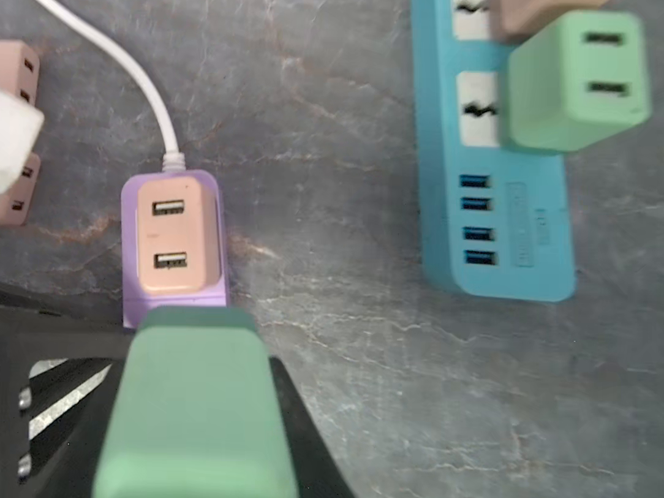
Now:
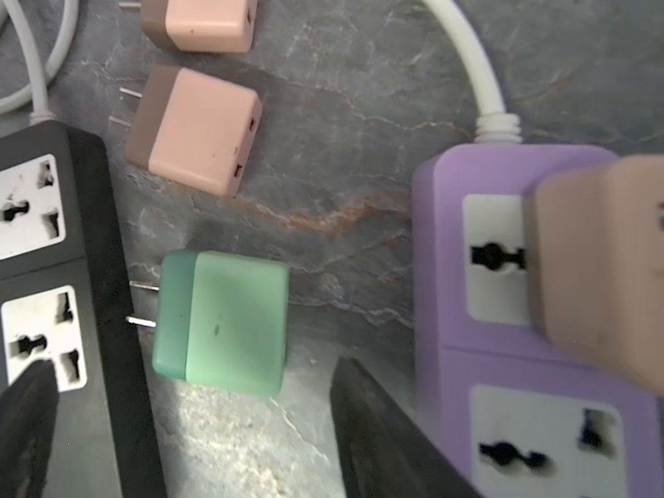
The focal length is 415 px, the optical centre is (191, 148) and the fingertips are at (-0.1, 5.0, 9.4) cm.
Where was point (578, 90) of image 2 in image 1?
[225, 133]
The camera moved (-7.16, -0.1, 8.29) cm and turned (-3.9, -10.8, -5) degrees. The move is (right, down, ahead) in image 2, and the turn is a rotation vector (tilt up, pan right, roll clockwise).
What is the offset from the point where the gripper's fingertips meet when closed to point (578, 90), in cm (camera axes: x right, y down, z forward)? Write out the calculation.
In image 1: (225, 133)
Lens distortion: small
Corrected for the turn = (225, 133) rotated by (3.9, 10.8, 5) degrees = (309, 110)
Parallax in x = 309 - 578 = -269 px
Pixels from centre = 309 - 191 = 118 px
Depth = (focal length × move right - pixels from centre × move ahead) / parallax = (415 × (-7.16) - 118 × 8.29) / (-269) = (-2971.4 - 978.22) / (-269) = -3949.62 / (-269) = 14.7 cm
Right of the camera ≈ 13.8 cm
Down from the camera ≈ -1.9 cm
Offset = (right, down, depth) - fingertips = (13.8, -1.9, 14.7) - (-0.1, 5.0, 9.4) = (13.9, -6.9, 5.3) cm
Would the fingertips close on that exact spot? no
